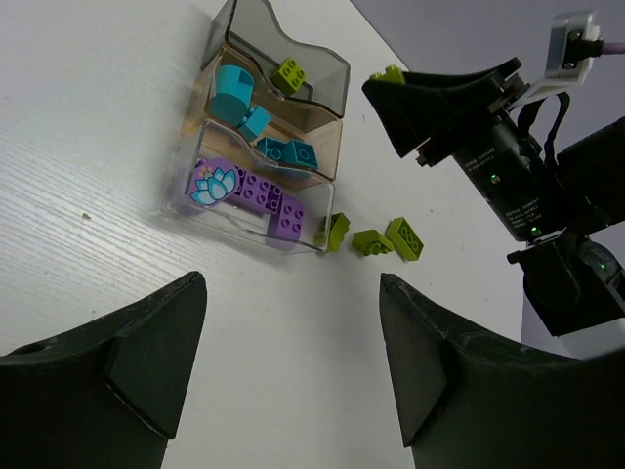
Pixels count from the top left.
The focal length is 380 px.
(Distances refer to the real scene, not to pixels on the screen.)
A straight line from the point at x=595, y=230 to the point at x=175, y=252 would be 35.9 cm long.
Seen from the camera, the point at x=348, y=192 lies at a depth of 53.3 cm.
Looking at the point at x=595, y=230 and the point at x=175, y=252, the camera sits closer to the point at x=595, y=230.
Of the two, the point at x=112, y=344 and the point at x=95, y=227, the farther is the point at x=95, y=227.
